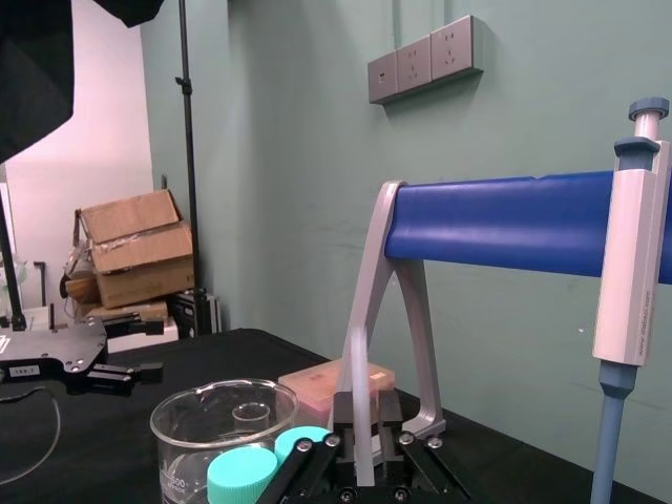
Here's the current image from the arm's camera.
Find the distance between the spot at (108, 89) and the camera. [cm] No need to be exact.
237 cm
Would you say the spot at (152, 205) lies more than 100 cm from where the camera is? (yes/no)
yes
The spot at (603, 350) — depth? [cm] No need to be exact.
21 cm
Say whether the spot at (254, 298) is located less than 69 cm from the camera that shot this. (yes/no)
no
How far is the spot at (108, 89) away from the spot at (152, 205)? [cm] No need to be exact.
109 cm
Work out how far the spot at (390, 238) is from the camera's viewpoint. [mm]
382 mm
